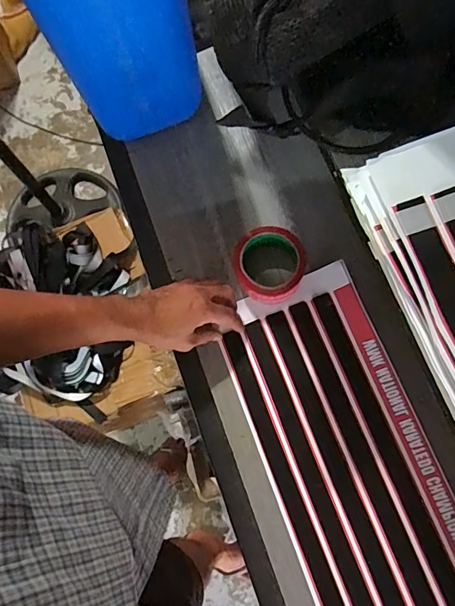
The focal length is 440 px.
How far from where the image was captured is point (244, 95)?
1.010 ft

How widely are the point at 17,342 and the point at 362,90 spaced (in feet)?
1.276

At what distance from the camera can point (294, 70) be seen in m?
0.309

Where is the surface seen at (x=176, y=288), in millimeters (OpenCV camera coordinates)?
(-66, -18, 563)

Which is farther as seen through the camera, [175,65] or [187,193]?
[187,193]

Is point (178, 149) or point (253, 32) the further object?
point (178, 149)

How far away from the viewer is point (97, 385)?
1.011 m

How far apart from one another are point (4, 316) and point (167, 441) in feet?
3.255

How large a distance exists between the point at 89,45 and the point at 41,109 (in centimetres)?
142.0

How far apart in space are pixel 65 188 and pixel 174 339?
1.286 m

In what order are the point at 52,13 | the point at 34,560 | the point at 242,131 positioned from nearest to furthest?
the point at 34,560, the point at 52,13, the point at 242,131

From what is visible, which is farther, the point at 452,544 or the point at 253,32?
the point at 452,544

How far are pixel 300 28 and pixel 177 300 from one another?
1.072 feet

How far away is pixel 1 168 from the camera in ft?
5.650

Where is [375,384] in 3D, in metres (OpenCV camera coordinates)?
(0.202, 0.112, 0.595)

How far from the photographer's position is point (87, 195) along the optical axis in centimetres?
161.5

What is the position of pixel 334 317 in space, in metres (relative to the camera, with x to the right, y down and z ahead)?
(0.152, 0.020, 0.619)

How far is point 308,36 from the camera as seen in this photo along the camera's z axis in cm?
30.2

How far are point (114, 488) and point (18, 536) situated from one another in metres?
0.238

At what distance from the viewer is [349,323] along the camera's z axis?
61.2 centimetres

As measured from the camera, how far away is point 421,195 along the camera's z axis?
311 millimetres

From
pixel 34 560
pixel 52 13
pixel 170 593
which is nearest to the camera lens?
pixel 34 560

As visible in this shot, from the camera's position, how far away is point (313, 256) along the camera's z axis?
0.640 m
